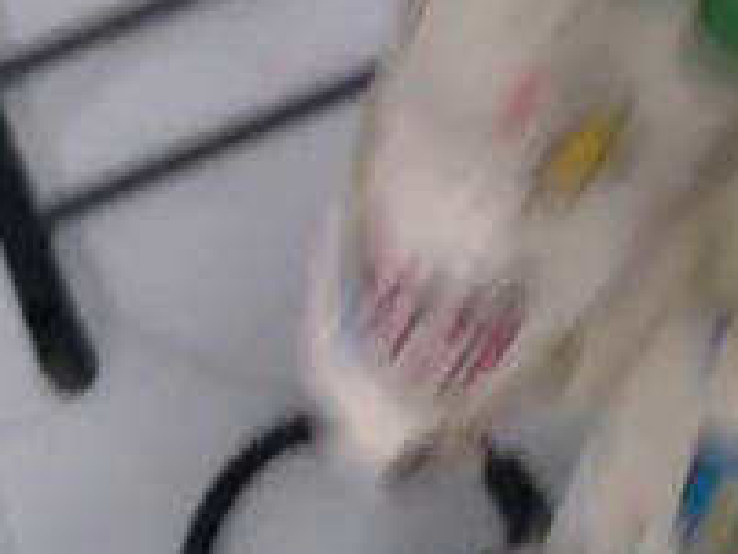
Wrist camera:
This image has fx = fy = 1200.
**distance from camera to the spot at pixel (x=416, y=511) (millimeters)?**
819

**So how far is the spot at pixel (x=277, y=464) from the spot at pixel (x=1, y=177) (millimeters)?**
298

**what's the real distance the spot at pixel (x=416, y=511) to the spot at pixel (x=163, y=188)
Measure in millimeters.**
310

